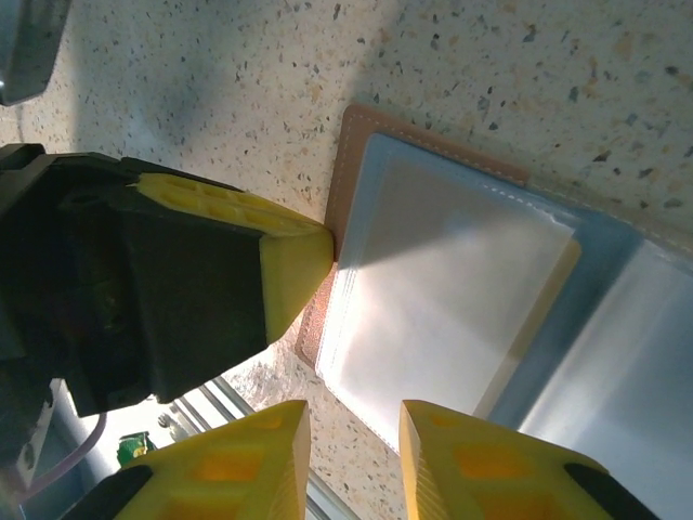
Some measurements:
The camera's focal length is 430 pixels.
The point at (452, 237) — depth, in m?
~0.109m.
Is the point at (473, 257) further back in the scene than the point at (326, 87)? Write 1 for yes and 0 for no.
0
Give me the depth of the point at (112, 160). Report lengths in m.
~0.128m.
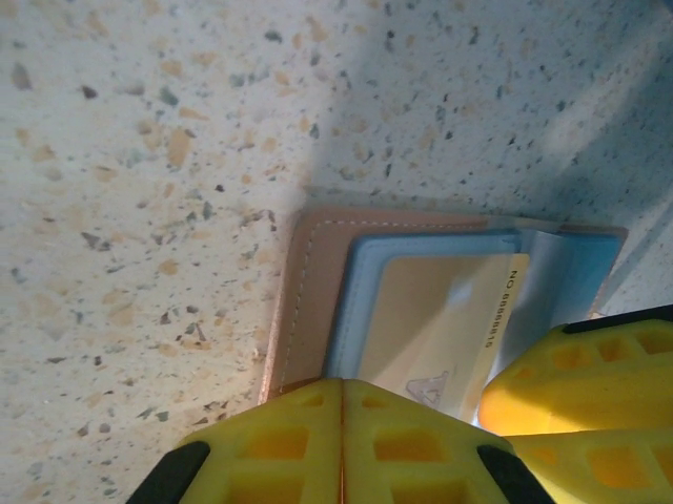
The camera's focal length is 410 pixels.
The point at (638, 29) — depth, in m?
~0.127m.
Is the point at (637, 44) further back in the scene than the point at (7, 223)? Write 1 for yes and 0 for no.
1
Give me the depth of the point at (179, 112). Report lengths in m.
~0.061m.
